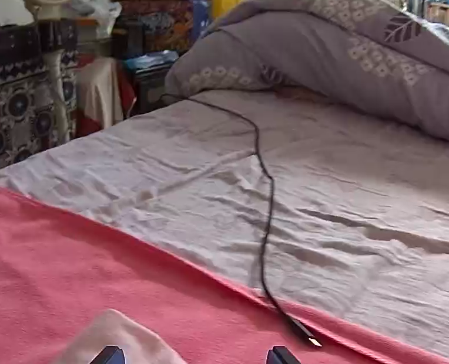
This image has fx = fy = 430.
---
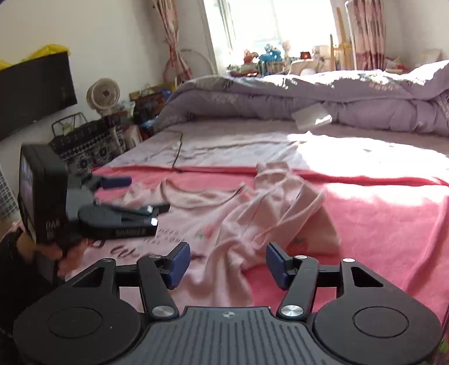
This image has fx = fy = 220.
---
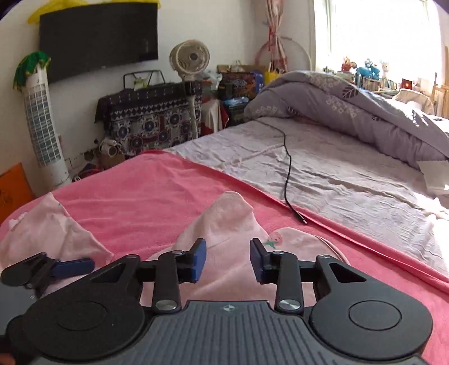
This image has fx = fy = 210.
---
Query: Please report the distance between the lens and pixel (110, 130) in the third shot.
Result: ~115.9 centimeters
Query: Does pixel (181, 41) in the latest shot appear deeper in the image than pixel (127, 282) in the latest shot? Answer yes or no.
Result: Yes
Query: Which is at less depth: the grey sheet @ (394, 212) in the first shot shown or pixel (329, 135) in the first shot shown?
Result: The grey sheet @ (394, 212) in the first shot shown
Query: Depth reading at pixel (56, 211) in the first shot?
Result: ~39.2 centimeters
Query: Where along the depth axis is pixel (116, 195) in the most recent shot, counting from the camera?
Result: ~37.2 centimeters
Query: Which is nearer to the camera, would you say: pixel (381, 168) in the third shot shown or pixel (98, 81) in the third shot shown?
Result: Pixel (381, 168) in the third shot shown
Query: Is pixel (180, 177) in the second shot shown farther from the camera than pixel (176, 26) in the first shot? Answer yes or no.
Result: No
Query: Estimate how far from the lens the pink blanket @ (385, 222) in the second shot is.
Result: ~28.8 centimeters
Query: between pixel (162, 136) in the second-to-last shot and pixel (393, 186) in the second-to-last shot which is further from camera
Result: Pixel (162, 136) in the second-to-last shot
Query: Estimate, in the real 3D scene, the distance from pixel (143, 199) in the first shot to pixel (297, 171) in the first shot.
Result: ~19.9 centimeters
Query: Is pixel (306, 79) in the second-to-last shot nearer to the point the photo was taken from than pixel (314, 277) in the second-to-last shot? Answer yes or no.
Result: No
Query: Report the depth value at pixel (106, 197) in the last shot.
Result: ~36.2 centimeters
